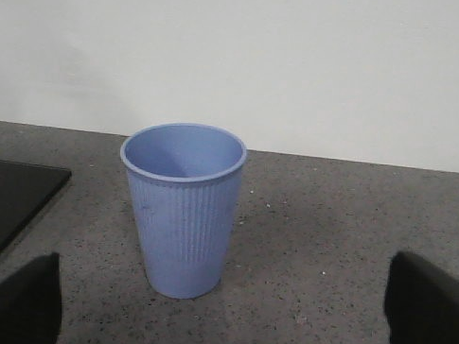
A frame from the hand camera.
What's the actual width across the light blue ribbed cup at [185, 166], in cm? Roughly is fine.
about 7 centimetres
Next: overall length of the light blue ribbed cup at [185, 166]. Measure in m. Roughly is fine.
about 0.12 metres
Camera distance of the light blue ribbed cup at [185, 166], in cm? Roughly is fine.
about 35 centimetres
